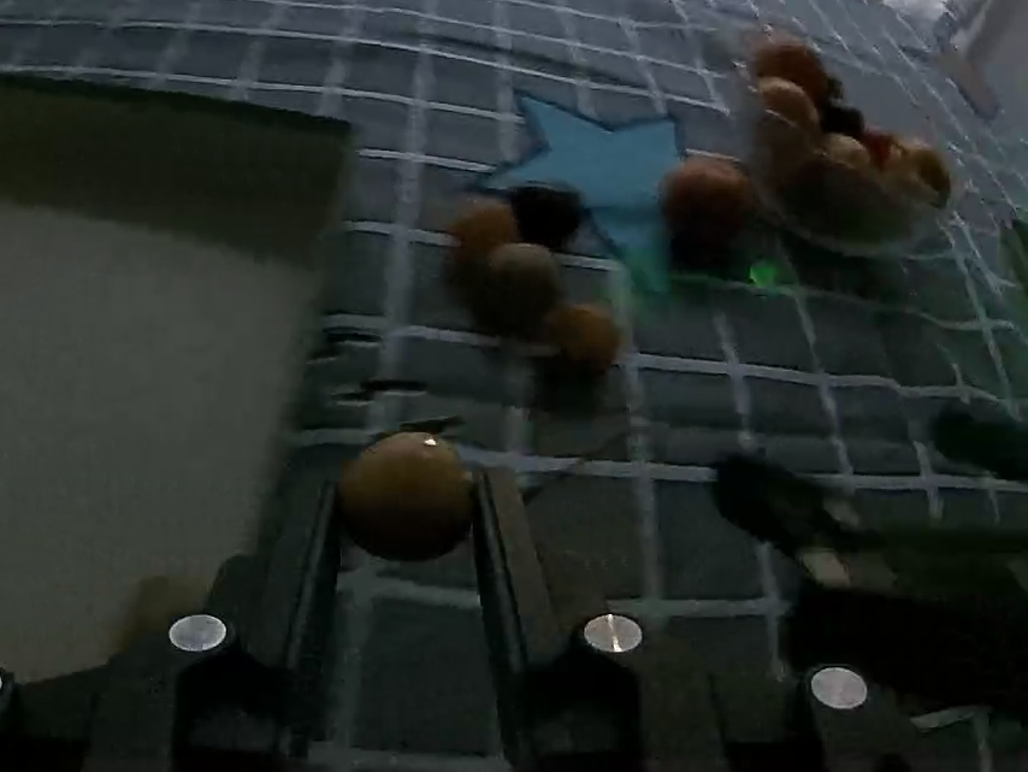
Which side edge of the image, left or right, would the bigger orange fruit @ <708, 196> reach first if pushed sideways along the shortest route out?
Answer:
Right
If a tool must reach the bigger orange fruit @ <708, 196> from the side facing the small yellow-brown fruit @ <407, 495>, is that right or left, from the camera's view?
Answer:
Left
If I tell someone to run a cable straight from the camera to one object, which needs less cable, the small yellow-brown fruit @ <407, 495> or the bigger orange fruit @ <708, 196>?
Answer:
The small yellow-brown fruit
